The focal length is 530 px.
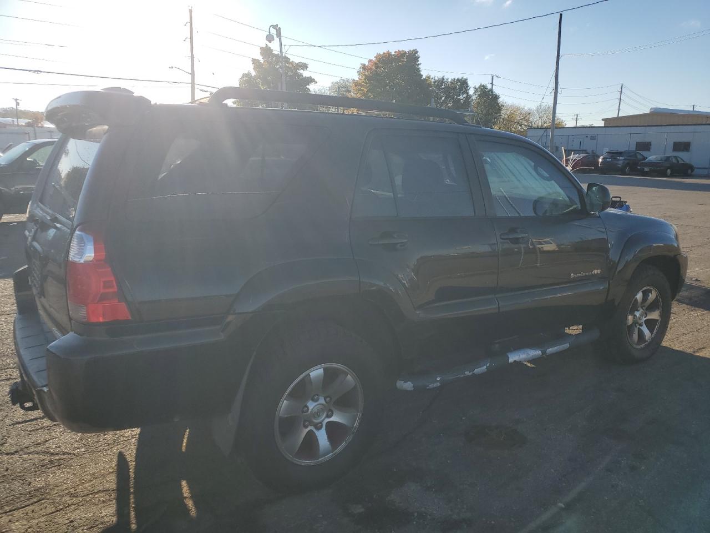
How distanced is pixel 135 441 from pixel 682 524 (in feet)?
9.82

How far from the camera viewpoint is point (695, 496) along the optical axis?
107 inches

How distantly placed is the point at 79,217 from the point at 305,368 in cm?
121

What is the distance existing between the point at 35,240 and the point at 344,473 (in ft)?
6.86

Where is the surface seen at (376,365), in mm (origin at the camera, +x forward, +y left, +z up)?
(2838, -115, -531)

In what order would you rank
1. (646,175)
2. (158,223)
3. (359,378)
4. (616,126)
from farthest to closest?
(616,126) > (646,175) > (359,378) > (158,223)

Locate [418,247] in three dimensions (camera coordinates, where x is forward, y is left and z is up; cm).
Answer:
(295, -35, 11)

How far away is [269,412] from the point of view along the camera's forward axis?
8.18 ft

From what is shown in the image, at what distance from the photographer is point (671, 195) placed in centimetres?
2097

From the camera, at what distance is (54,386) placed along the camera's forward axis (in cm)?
217

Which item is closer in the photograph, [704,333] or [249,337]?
[249,337]

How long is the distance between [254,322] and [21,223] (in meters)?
11.9

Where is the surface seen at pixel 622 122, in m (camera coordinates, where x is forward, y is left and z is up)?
(59.72, -30.22, 16.26)

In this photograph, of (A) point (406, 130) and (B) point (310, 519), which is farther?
(A) point (406, 130)

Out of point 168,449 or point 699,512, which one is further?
point 168,449

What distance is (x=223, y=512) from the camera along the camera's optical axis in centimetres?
258

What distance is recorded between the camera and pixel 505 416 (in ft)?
11.7

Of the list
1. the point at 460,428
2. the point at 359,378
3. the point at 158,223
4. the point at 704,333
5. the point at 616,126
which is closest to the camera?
the point at 158,223

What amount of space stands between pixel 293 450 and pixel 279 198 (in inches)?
49.2

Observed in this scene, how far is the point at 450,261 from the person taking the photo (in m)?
3.09

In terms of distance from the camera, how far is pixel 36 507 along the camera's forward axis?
2.59 metres

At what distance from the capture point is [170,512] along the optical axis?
2574 millimetres

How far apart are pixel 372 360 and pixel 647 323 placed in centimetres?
289
